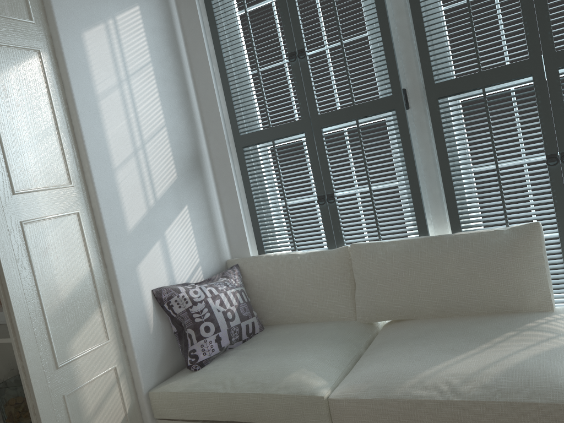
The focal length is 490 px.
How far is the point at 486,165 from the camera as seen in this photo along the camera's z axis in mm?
1948

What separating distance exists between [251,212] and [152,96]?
735mm

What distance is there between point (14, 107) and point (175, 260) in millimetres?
904

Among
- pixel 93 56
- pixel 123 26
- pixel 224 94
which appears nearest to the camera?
pixel 93 56

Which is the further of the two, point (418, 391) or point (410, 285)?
point (410, 285)

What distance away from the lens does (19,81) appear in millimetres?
1699

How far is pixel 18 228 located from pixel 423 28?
169 cm

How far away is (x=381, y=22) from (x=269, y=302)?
1.35 meters

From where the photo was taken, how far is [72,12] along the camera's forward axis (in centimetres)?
190

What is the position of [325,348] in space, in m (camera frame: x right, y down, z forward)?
(0.17, 0.53, 1.90)

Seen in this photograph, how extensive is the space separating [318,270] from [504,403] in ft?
3.43

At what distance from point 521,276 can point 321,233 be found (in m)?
0.87

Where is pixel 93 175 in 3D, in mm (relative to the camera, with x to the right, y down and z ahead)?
(-723, -139, 1877)

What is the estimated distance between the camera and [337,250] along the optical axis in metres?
2.24

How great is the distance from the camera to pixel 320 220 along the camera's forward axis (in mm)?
2323

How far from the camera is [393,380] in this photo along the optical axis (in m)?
1.55

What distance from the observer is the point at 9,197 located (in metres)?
1.60

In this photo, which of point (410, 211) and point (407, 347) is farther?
point (410, 211)

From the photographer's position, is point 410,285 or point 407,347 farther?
point 410,285

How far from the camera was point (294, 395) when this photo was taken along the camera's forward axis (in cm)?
164

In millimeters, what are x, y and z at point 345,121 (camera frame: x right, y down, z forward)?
(285, -400, 2185)

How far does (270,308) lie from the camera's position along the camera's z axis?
2.35m

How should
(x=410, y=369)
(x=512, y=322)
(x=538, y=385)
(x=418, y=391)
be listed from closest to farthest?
(x=538, y=385) → (x=418, y=391) → (x=410, y=369) → (x=512, y=322)
